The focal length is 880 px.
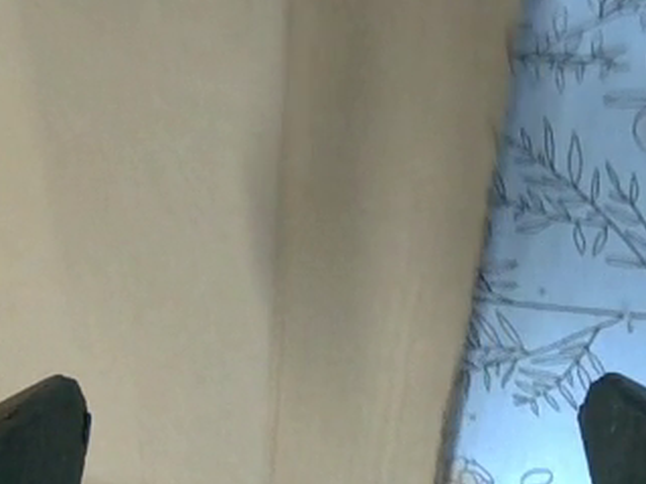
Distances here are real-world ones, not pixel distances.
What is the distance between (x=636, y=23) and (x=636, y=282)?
5.2cm

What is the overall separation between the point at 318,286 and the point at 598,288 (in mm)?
61

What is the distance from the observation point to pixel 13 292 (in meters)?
0.23

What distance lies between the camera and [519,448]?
0.20 m

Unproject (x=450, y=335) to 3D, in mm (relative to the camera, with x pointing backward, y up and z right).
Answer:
(-200, -22, 29)

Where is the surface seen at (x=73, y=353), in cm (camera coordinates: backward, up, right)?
(-23.3, -3.0, -6.6)

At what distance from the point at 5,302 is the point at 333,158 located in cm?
10.6

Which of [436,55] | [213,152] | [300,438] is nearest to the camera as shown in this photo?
[436,55]

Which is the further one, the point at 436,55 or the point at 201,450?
the point at 201,450

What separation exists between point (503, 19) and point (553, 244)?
48 millimetres

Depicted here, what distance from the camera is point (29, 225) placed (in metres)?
0.22

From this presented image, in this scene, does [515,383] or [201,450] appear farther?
[201,450]

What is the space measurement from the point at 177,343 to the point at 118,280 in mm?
21

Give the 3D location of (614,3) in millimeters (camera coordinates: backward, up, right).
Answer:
(-172, 46, 57)

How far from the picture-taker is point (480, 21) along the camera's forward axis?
6.85 inches

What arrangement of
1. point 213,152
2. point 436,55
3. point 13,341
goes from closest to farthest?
point 436,55 < point 213,152 < point 13,341

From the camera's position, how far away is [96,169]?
208mm

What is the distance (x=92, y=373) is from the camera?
0.23 m

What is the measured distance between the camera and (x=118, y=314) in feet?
0.73

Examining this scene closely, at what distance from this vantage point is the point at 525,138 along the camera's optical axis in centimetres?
18.6

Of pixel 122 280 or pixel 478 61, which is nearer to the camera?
pixel 478 61

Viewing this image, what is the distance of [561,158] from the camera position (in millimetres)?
183

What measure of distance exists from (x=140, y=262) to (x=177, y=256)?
0.01 metres
